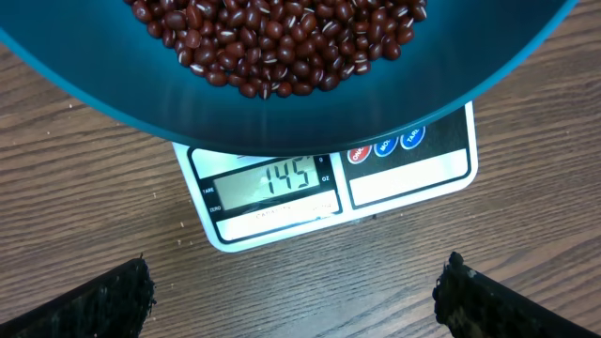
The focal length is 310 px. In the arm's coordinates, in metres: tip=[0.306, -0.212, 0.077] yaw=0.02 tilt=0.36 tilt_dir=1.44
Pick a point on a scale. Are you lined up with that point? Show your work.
Scale: pixel (268, 198)
Spot straight below the gripper: (292, 219)
Offset right in the picture ≈ -0.013 m
Offset up in the picture ≈ 0.011 m
Picture right, in the arm's axes = (cos(yaw), sin(yaw)) = (cos(0.02), sin(0.02)) = (1.000, 0.020)
Picture up, in the arm's axes = (-sin(yaw), cos(yaw)) = (-0.020, 1.000)
Move = offset right * picture right + offset up * picture up = -0.013 * (1.000, 0.020) + 0.011 * (-0.020, 1.000) = (-0.013, 0.011) m
Target = tip + move = (0.306, -0.212) + (-0.013, 0.011) = (0.293, -0.201) m
Distance to move = sqrt((-0.013)^2 + 0.011^2) = 0.017 m
Lined up (within 0.02 m)? 0.017 < 0.02, so yes
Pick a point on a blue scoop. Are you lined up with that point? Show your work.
Blue scoop: pixel (82, 40)
Spot straight below the gripper: (292, 219)
Offset right in the picture ≈ -0.062 m
Offset up in the picture ≈ 0.070 m
Picture right, in the arm's axes = (cos(yaw), sin(yaw)) = (cos(0.02), sin(0.02)) = (1.000, 0.020)
Picture up, in the arm's axes = (-sin(yaw), cos(yaw)) = (-0.020, 1.000)
Move = offset right * picture right + offset up * picture up = -0.062 * (1.000, 0.020) + 0.070 * (-0.020, 1.000) = (-0.063, 0.069) m
Target = tip + move = (0.306, -0.212) + (-0.063, 0.069) = (0.243, -0.143) m
Distance to move = sqrt((-0.063)^2 + 0.069^2) = 0.093 m
Lined up (within 0.02 m)? 0.093 >= 0.02, so no
